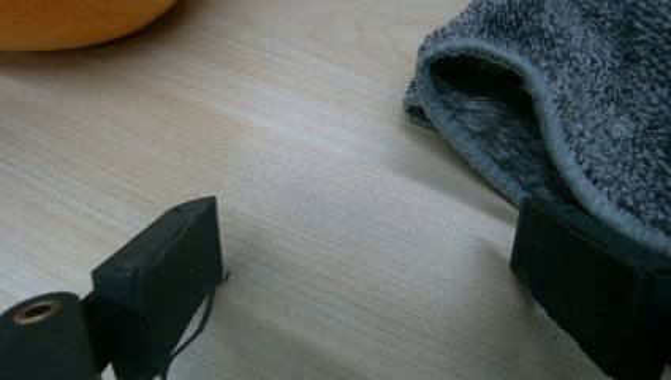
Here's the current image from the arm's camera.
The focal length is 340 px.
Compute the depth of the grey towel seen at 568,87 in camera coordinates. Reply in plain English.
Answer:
It's 0.091 metres away.
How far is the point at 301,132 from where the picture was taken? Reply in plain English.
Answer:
0.125 metres.
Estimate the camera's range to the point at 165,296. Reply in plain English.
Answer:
Roughly 0.063 metres.
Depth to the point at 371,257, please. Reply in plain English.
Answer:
I'd estimate 0.103 metres.
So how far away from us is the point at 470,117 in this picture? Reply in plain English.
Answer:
That's 0.105 metres.
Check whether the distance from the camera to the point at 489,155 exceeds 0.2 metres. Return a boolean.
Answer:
false
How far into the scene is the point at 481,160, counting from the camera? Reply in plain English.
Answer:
0.105 metres, roughly.
